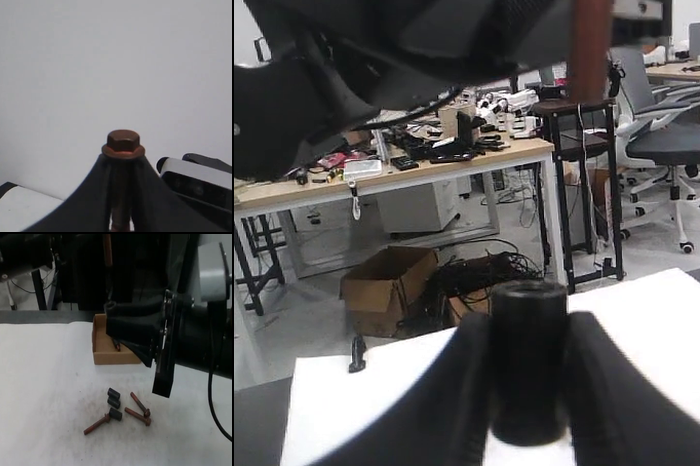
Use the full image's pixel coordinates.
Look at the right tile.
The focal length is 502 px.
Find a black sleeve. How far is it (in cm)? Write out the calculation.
Location: (527, 342)
Edges: (529, 280), (529, 445)
Apparent size = 445 - 280 = 165 px
Actual size ≈ 3.4 cm
Depth = focal length * actual size / apparent size = 502 * 3.4 / 165 = 10.3 cm
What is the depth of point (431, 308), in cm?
208.0
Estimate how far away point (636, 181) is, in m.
3.301
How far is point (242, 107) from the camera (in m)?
0.250
